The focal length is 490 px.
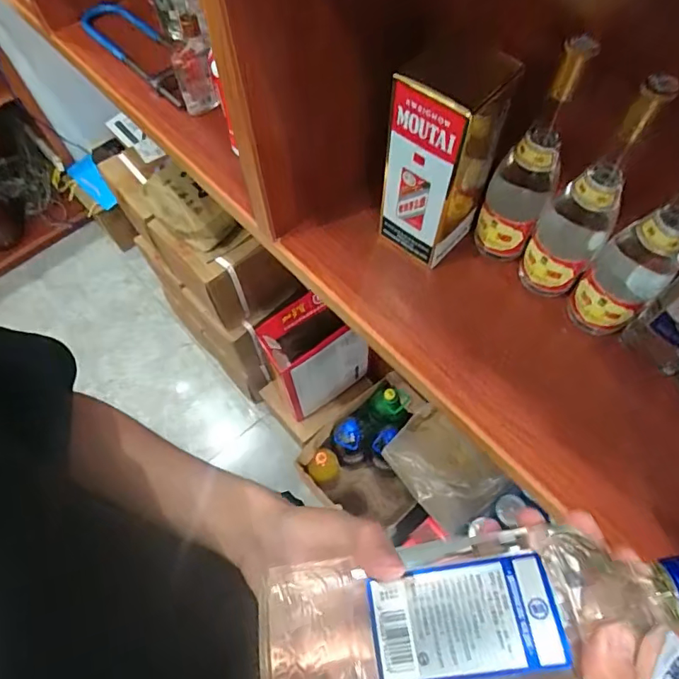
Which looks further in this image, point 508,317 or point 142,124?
point 142,124

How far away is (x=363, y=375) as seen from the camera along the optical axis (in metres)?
1.47

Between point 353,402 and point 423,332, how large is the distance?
31.87 inches

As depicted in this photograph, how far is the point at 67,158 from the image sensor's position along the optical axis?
5.937ft

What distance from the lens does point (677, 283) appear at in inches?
18.70

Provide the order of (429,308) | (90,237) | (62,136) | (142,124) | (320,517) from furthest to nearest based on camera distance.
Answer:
(90,237) > (62,136) > (142,124) > (429,308) > (320,517)

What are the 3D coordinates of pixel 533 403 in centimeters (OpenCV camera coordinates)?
(22.3, 7.3, 56.1)

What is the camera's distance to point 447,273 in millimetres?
642

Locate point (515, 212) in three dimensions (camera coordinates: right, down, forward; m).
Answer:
(0.216, -0.156, 0.600)

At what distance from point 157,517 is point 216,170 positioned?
0.54m

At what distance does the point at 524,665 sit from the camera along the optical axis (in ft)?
0.72

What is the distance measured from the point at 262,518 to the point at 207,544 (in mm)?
43

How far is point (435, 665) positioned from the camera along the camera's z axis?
0.745ft

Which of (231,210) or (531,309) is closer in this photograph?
(531,309)

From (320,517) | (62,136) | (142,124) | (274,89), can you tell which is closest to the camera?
(320,517)

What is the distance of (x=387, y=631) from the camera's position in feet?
0.78

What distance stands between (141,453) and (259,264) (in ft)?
2.68

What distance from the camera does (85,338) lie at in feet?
5.85

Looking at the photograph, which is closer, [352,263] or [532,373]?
[532,373]

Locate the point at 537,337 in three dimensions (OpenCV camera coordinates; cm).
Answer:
(24.2, -0.3, 59.8)

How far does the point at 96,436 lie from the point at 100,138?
168.6 cm

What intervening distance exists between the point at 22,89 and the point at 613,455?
191.8 cm

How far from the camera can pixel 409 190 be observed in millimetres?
553
